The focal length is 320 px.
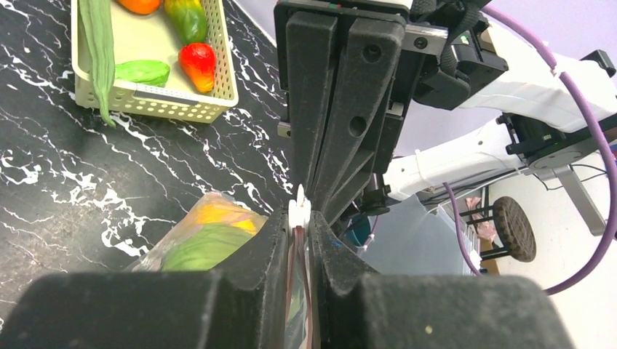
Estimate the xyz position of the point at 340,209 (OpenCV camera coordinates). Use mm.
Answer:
(22, 19, 190)

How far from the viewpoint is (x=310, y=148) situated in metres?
0.156

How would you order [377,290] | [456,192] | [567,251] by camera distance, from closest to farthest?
1. [377,290]
2. [456,192]
3. [567,251]

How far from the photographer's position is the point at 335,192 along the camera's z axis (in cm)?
17.1

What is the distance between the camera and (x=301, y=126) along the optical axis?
6.14 inches

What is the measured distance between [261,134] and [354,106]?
46.8 centimetres

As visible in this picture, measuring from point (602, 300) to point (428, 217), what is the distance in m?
1.580

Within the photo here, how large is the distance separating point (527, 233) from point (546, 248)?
0.758 m

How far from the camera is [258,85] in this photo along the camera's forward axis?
0.643 metres

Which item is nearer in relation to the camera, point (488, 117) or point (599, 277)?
point (488, 117)

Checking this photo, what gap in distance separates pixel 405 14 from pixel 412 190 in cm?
42.6

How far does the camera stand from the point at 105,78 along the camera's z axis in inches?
13.15

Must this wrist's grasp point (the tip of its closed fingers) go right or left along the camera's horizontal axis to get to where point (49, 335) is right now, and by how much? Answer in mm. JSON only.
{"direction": "left", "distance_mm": 21}

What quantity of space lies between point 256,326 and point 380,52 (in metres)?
0.119

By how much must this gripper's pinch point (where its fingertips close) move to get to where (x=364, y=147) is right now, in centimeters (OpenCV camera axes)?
(3.9, -3.5, 3.5)

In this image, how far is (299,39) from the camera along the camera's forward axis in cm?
13.8

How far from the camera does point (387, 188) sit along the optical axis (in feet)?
1.748

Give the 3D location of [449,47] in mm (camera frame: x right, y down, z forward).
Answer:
(107, -95, 228)

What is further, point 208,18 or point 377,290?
point 208,18

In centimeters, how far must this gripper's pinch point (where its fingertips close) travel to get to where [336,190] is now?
3.2

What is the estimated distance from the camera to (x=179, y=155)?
482 millimetres

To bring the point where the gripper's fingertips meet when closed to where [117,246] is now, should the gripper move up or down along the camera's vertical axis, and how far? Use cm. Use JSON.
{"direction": "down", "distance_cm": 6.8}

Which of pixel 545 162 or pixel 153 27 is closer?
pixel 545 162

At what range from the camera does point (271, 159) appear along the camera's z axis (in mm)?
594

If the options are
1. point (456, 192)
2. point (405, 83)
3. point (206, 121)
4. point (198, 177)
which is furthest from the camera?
point (456, 192)

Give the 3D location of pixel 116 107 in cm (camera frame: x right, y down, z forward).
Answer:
(-25.9, -9.7, 43.5)

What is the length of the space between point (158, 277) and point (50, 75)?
0.510 m
